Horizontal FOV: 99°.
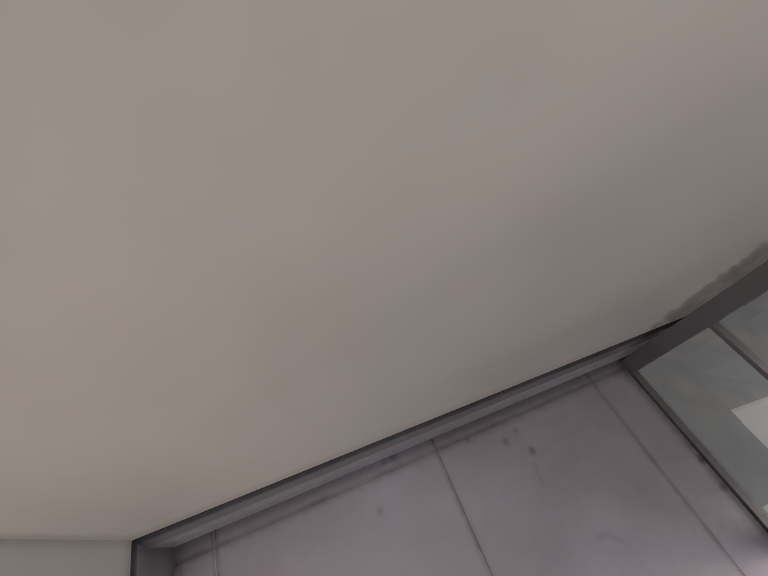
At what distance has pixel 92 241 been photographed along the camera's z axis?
0.119 m

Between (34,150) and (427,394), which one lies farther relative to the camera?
(427,394)

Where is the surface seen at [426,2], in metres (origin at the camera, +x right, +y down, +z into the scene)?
(0.013, -0.087, 0.101)

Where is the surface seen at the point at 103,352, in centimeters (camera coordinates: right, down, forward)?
(-13.8, 3.2, 16.3)

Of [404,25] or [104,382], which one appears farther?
[104,382]

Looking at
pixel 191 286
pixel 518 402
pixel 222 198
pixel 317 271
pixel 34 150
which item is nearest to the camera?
pixel 34 150

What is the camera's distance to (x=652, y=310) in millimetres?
578

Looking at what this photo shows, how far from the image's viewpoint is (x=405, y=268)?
204mm

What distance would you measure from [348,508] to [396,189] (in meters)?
0.612

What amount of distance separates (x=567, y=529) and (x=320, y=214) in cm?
72.4

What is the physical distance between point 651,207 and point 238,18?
311mm

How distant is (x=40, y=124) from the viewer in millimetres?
89

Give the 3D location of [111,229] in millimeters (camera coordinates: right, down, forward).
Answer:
(-97, -21, 118)

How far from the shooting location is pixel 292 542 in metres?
0.547

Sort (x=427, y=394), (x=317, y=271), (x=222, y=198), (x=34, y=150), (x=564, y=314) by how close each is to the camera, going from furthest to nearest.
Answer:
(x=427, y=394) → (x=564, y=314) → (x=317, y=271) → (x=222, y=198) → (x=34, y=150)

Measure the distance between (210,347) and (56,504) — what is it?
24.3 cm

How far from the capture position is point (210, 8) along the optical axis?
84 millimetres

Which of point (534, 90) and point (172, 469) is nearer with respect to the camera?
point (534, 90)

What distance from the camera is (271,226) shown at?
0.469 ft

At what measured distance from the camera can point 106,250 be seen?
0.405 feet

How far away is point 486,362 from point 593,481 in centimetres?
42.9

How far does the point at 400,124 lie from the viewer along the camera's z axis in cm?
12.9

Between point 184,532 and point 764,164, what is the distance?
0.792 meters
